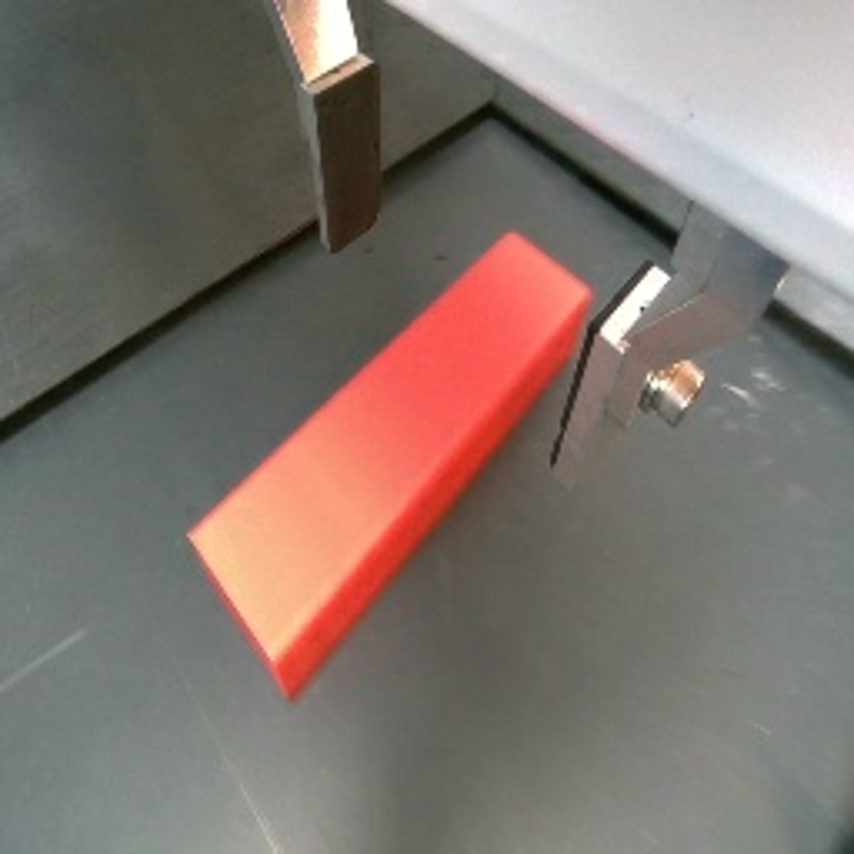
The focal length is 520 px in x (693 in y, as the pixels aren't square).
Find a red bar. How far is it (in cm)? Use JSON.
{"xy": [298, 552], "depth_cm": 14.5}
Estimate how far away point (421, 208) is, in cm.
26.1
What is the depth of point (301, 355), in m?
0.213
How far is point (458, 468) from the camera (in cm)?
17.3
